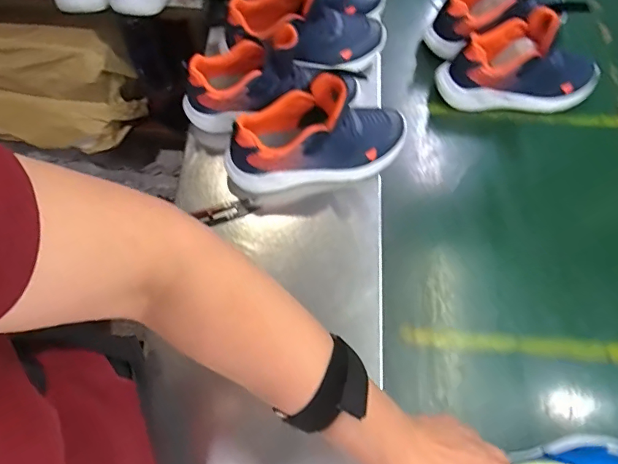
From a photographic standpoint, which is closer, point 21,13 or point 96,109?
point 21,13

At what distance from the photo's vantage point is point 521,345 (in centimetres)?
56.6

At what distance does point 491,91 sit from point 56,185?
630 millimetres

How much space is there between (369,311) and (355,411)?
0.253m

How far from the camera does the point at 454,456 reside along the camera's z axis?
12.85 inches

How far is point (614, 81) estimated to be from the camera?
74.0 cm

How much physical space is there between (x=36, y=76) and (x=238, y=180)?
53.0cm

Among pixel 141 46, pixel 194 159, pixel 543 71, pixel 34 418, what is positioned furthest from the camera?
pixel 141 46

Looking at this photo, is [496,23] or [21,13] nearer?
[496,23]

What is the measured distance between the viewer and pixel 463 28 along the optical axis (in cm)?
69.6

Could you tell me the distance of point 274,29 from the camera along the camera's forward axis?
61.9 centimetres

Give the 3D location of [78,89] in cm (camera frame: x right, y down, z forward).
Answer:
(-43.5, -26.8, 85.7)

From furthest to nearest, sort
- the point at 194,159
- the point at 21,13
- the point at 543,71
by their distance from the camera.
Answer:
the point at 21,13, the point at 543,71, the point at 194,159

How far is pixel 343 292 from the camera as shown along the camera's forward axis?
54.7 centimetres

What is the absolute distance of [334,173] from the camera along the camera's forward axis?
23.28 inches

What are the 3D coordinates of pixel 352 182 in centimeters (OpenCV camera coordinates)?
(5.7, -6.5, 60.9)

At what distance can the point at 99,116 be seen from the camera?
89.0 centimetres

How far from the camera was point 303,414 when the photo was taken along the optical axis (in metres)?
0.296

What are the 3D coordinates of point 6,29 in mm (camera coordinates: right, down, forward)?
(-533, -356, 794)

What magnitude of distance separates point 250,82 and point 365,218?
0.723 feet

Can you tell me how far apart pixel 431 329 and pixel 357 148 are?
24.0 cm

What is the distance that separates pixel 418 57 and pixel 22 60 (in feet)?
2.285

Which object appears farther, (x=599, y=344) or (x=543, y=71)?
(x=543, y=71)
